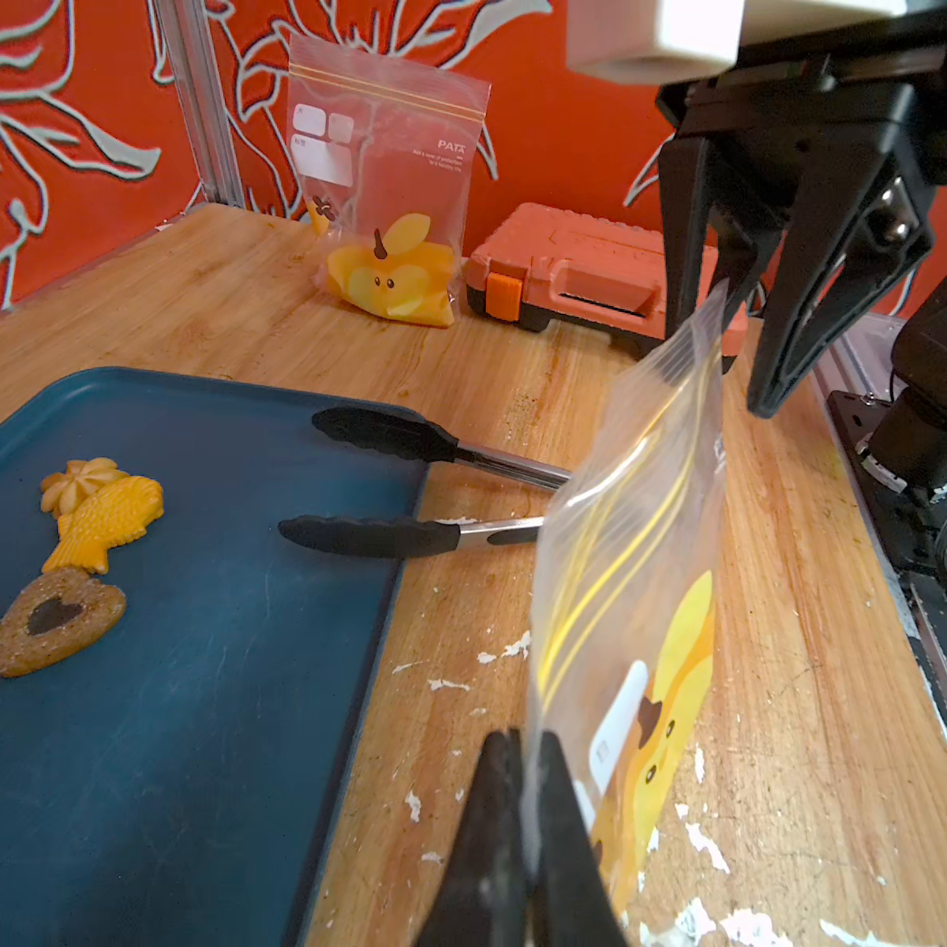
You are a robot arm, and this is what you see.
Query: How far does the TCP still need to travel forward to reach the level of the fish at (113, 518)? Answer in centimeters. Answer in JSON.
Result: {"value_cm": 19}
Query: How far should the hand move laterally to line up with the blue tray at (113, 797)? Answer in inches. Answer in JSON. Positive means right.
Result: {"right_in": -7}
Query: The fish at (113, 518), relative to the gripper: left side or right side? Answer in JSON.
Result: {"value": "left"}
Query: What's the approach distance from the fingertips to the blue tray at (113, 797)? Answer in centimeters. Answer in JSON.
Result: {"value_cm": 7}
